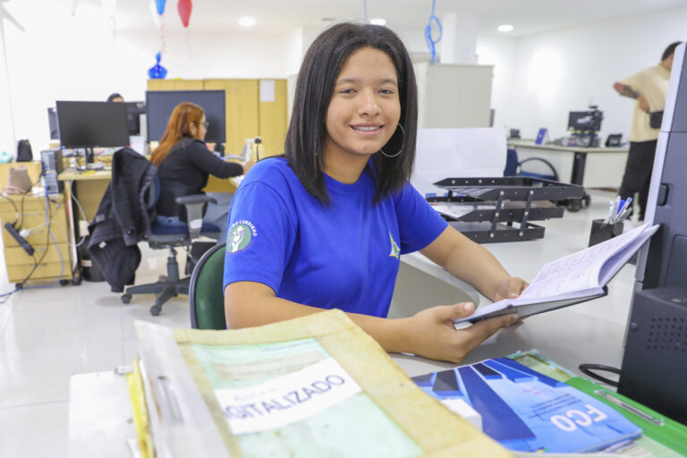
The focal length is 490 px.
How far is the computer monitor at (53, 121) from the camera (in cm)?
448.4
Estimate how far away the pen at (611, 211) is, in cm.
128.7
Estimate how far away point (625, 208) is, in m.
1.27
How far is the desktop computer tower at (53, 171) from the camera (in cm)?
314.3
